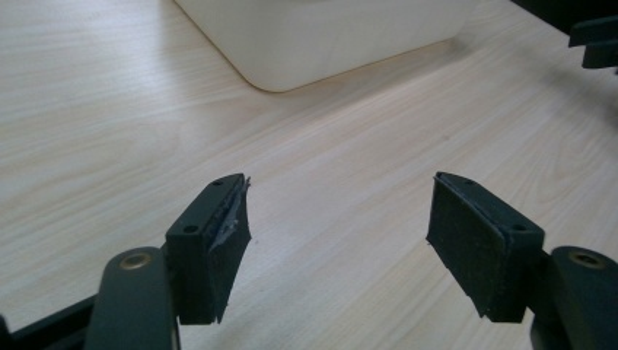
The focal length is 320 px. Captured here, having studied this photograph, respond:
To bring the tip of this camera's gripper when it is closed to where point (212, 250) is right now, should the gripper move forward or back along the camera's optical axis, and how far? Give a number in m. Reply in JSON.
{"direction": "back", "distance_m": 0.042}

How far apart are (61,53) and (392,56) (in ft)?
0.870

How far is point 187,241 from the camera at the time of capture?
0.068 meters

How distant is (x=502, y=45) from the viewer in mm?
362

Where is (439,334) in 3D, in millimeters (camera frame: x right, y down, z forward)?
(65, 80, 158)

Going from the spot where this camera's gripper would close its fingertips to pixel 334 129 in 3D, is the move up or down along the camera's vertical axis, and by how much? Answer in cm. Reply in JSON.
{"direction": "up", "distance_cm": 4.1}

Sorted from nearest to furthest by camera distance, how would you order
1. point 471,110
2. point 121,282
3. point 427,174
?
1. point 121,282
2. point 427,174
3. point 471,110

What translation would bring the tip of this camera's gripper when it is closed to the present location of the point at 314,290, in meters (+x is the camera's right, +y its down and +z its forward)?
(-0.007, 0.050, 0.045)

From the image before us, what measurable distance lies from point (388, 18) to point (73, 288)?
26.5 centimetres

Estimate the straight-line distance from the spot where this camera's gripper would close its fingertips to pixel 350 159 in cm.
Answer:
10.3

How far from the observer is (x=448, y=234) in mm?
92

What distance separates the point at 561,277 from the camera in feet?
0.199

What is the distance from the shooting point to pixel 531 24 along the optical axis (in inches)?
16.74

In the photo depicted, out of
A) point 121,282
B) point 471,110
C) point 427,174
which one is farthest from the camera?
point 471,110

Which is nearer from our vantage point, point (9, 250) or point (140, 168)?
point (9, 250)

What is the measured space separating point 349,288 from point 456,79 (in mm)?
234

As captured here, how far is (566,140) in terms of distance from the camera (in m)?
0.276

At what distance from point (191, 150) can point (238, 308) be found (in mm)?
97

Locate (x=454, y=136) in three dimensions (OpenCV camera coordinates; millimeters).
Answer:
(114, -31, 249)

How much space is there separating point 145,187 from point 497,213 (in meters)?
0.167

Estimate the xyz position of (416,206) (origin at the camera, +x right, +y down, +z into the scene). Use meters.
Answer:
(0.068, 0.020, 0.202)

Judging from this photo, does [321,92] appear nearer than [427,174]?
No

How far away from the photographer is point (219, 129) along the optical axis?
0.676 feet

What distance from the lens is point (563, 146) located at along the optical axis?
10.66 inches

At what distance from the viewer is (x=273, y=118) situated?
221 millimetres

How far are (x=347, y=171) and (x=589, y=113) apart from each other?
28.2cm
